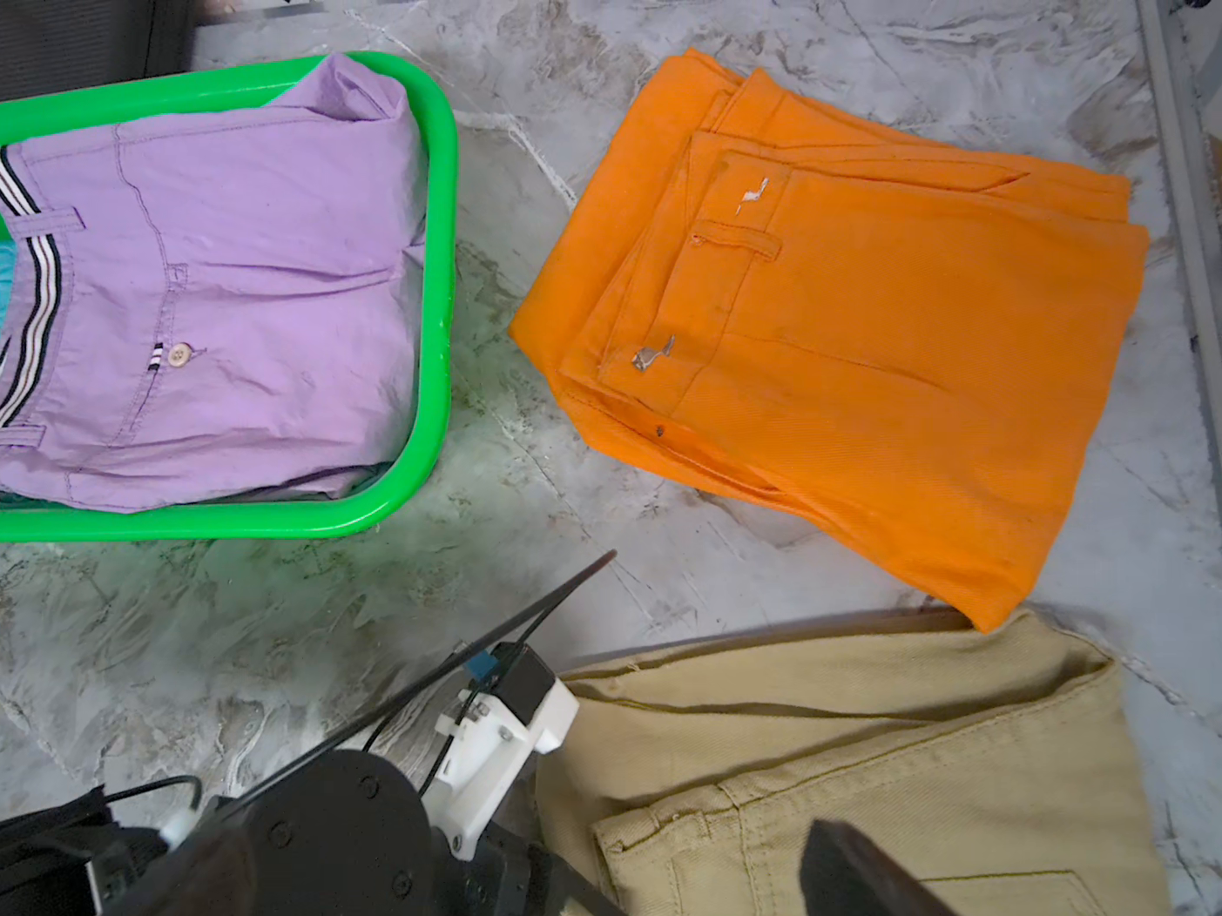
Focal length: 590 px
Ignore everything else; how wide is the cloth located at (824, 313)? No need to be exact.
My estimate is 32 centimeters.
